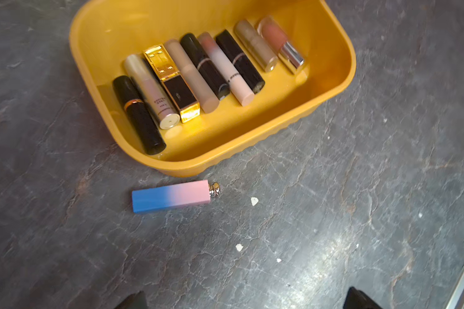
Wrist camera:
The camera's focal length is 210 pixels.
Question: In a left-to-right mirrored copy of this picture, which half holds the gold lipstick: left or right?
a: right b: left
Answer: a

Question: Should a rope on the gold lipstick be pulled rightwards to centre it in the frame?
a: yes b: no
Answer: a

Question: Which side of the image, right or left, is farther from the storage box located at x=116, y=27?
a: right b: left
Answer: a

